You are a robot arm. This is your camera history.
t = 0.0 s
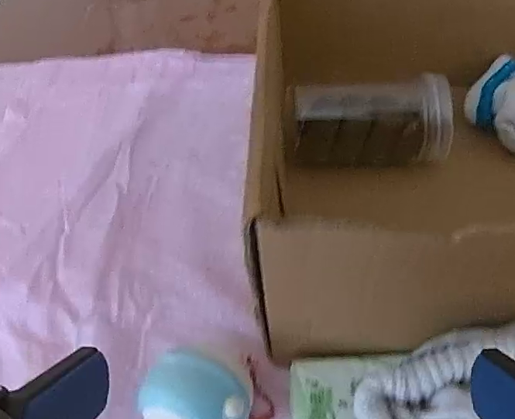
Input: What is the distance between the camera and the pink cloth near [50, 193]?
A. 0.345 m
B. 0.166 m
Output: A
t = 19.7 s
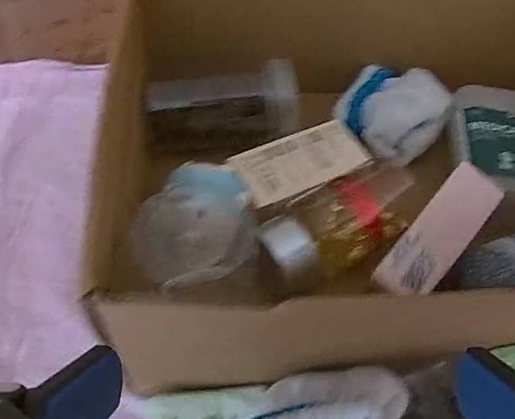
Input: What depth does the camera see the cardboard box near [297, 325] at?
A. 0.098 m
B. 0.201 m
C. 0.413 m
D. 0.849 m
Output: B
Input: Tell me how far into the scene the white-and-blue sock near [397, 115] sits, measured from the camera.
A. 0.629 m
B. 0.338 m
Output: B
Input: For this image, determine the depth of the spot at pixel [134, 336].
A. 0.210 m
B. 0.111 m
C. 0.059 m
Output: A
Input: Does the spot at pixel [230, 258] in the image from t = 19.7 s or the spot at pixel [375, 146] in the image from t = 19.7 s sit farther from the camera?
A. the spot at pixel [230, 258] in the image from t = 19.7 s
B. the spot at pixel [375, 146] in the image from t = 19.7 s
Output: B
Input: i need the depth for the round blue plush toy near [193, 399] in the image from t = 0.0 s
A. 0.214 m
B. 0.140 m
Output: A
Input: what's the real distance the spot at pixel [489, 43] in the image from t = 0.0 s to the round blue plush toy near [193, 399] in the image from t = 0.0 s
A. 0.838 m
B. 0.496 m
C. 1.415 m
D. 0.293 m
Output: D
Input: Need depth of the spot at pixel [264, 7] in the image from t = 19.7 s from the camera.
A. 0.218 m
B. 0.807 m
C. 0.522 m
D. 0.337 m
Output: D
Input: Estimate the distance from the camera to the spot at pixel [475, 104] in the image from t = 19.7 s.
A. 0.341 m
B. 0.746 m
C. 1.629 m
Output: A
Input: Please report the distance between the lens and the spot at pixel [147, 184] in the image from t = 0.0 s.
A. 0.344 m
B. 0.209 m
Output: A
